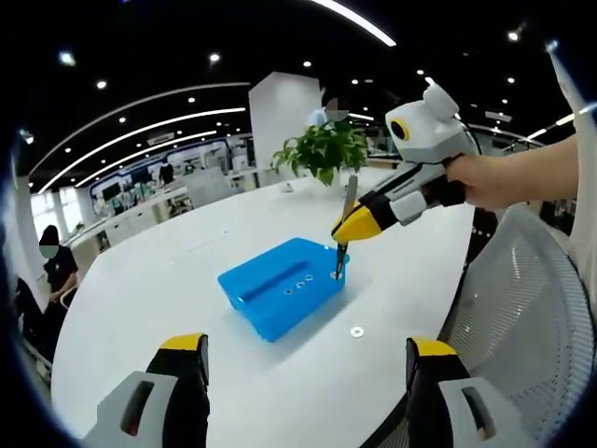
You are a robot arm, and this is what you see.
<question>Find the depth of the point at [273, 102]. Answer in a sentence.</question>
<answer>The range from the camera to the point at [273, 102] is 2475 millimeters.</answer>
<question>I'm trying to figure out if the point at [396, 257] or the potted plant @ [322, 150] is closer to the camera. Which? Answer in a sentence.</question>
<answer>Of the point at [396, 257] and the potted plant @ [322, 150], the one in front from the camera's view is the point at [396, 257].</answer>
<question>distance camera the point at [231, 245]
Answer in a sentence.</question>
<answer>In camera coordinates, the point at [231, 245] has a depth of 495 millimeters.</answer>
<question>What depth would a depth sensor at the camera report for the point at [431, 260]? Answer in a sentence.</question>
<answer>In this image, the depth of the point at [431, 260] is roughly 338 millimeters.</answer>
<question>Estimate depth: the point at [209, 270]. Answer in a sentence.</question>
<answer>The distance between the lens and the point at [209, 270] is 389 millimeters.</answer>
<question>Depth to the point at [400, 278], please. Answer in a sentence.</question>
<answer>The point at [400, 278] lies at roughly 307 millimeters from the camera.</answer>
<question>Find the distance between the potted plant @ [322, 150] and the point at [397, 356]. Answer in a sentence.</question>
<answer>The potted plant @ [322, 150] and the point at [397, 356] sit about 654 millimeters from each other.</answer>
<question>What's the camera depth reading for the point at [397, 356]? Answer in a sentence.</question>
<answer>The range from the camera to the point at [397, 356] is 184 millimeters.</answer>
